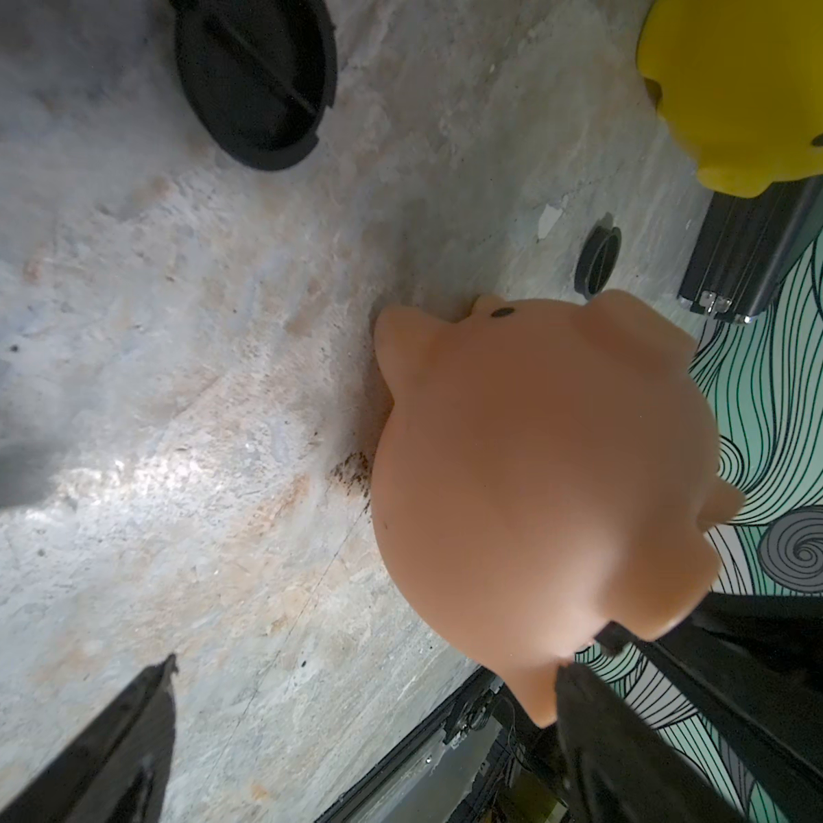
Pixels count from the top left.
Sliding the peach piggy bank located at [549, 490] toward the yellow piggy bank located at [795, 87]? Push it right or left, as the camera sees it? Right
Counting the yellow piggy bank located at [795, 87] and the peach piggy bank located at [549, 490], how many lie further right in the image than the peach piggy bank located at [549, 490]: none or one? One
